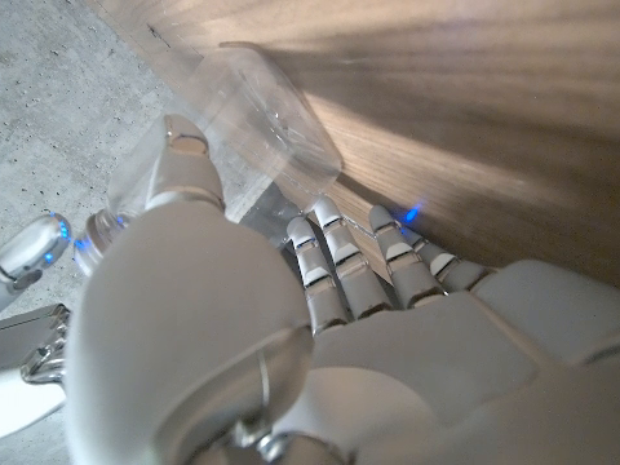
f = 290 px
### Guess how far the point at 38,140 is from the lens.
The point at 38,140 sits about 827 millimetres away.

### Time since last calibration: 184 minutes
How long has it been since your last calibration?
184 minutes

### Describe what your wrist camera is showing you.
A pale robotic hand with jointed fingers fills the lower part of the view, next to a clear container. Behind it are a brown wood-grain surface and a speckled grey surface. Part of another robotic hand shows at the left edge.

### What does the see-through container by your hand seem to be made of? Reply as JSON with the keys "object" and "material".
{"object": "see-through container", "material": "clear plastic"}

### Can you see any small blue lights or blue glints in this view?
Yes, several.

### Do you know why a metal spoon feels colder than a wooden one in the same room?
Metal conducts heat away from the skin faster than wood does, so it feels colder even at the same temperature.

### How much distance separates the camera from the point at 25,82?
About 789 millimetres.

